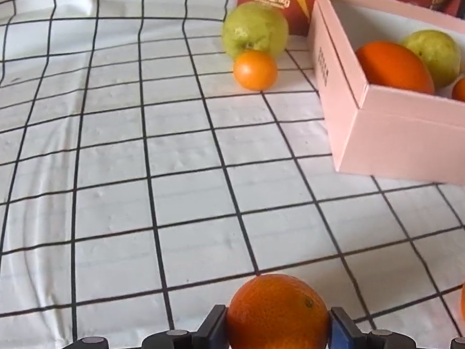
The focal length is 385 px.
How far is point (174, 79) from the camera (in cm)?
29.1
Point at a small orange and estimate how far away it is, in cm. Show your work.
Location: (255, 71)
Edge pixels: (233, 71), (278, 71)
Apparent size = 278 − 233 = 45 px
True size ≈ 3.4 cm
Distance from the camera = focal length × true size ÷ apparent size = 385 × 3.4 ÷ 45 = 29.1 cm
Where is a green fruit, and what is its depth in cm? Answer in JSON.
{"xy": [436, 55], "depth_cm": 29.9}
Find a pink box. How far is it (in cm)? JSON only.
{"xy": [454, 141], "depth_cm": 22.3}
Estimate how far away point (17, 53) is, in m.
0.277
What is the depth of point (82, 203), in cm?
20.3
